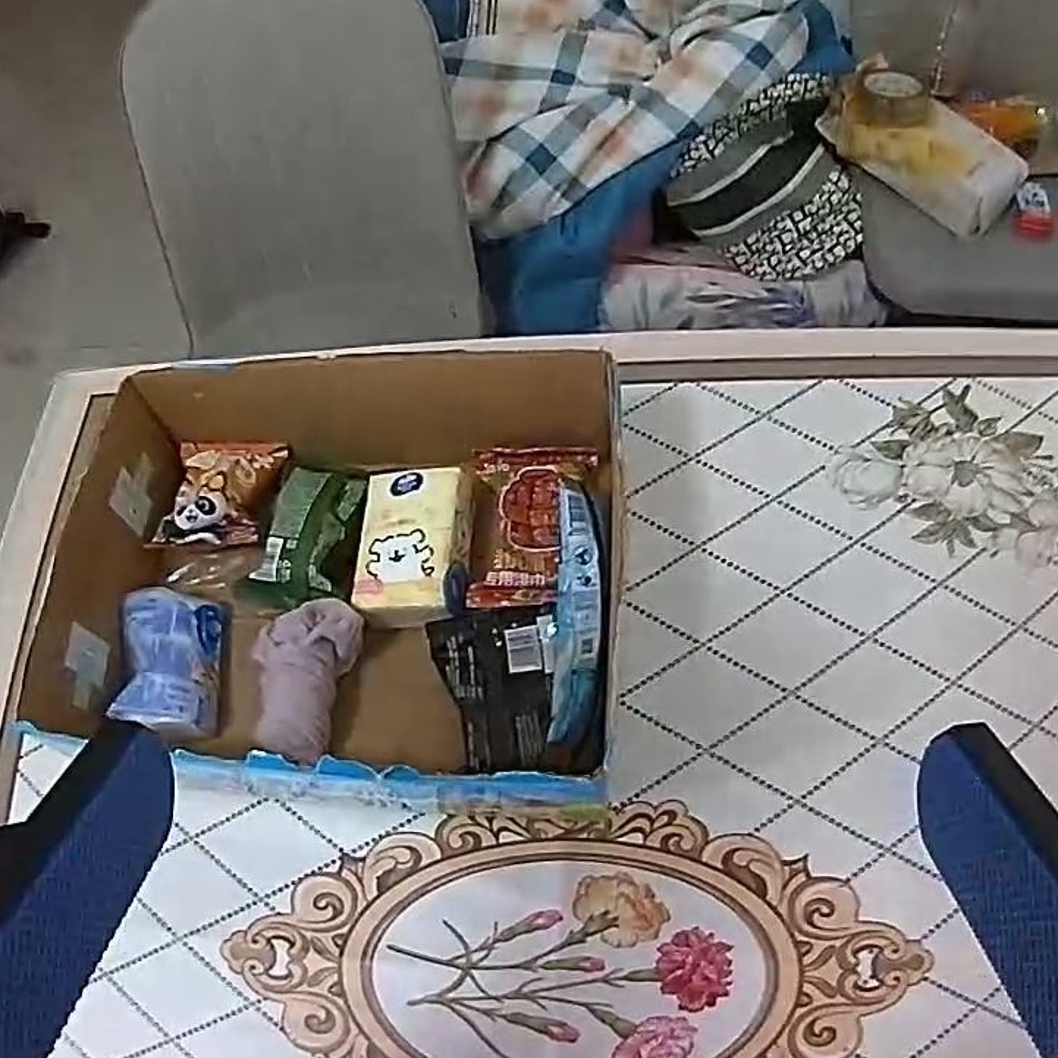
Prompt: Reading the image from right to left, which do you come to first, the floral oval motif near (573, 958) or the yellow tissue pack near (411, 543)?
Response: the floral oval motif

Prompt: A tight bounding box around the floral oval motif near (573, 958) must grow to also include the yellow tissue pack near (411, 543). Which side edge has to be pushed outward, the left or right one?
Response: left

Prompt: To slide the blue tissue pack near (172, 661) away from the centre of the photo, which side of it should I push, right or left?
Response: right

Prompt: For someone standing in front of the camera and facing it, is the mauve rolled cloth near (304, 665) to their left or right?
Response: right

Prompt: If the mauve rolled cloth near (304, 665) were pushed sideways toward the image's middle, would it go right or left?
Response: right

